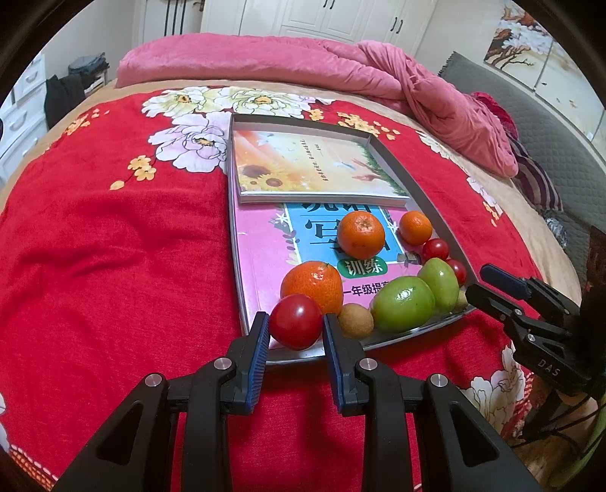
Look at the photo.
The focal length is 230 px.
| estimated depth of the spot at pixel <157, 259> | 163 mm. |
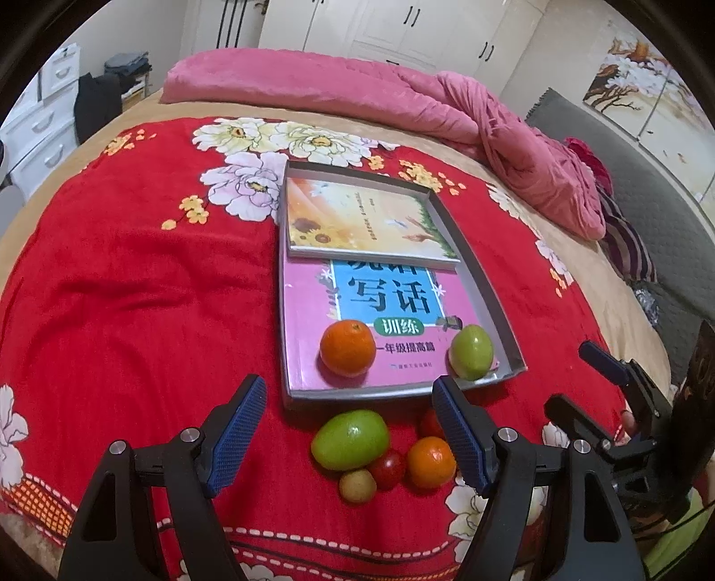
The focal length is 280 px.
| estimated depth of the spot at pixel <391, 431> | 198 mm. |
